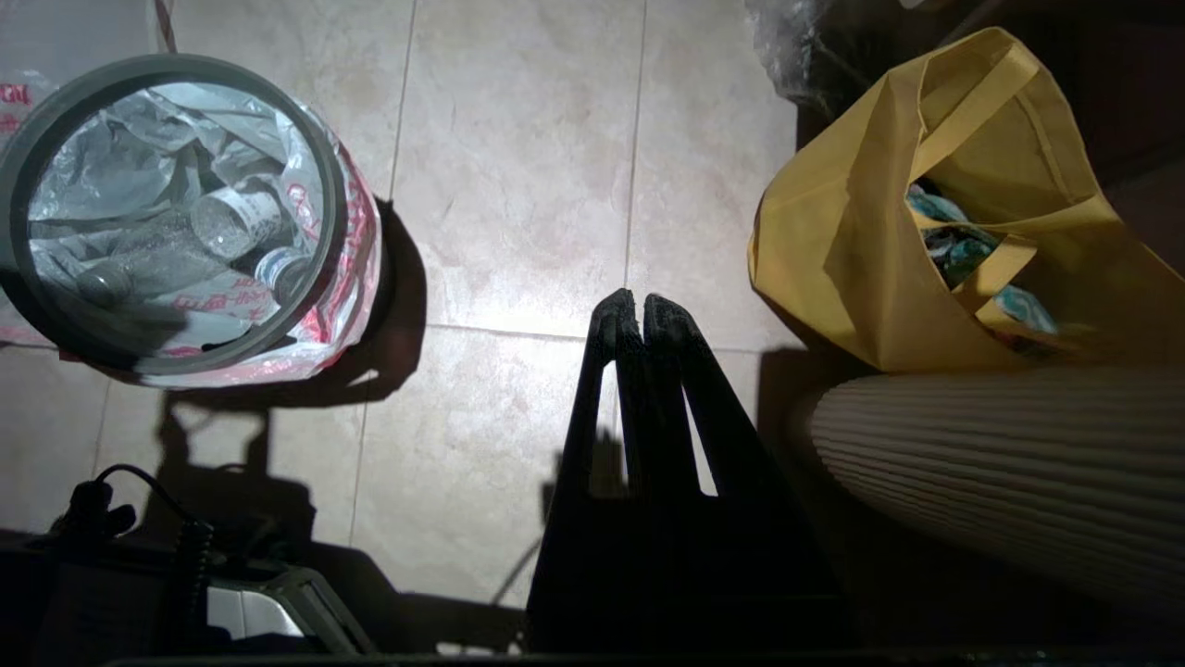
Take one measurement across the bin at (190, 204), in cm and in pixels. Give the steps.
Physical size ≈ 25.6 cm
Opposite edges: (190, 55), (190, 387)
Apparent size = 387 - 55 = 332 px
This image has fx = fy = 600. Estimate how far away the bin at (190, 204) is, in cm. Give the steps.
Distance from the camera = focal length * physical size / apparent size = 600 * 25.6 / 332 = 46.3 cm
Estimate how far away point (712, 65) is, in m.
0.79
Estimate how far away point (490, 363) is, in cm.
74.1
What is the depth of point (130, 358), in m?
0.45
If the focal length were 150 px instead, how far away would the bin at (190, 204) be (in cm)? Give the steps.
Distance from the camera = focal length * physical size / apparent size = 150 * 25.6 / 332 = 11.6 cm
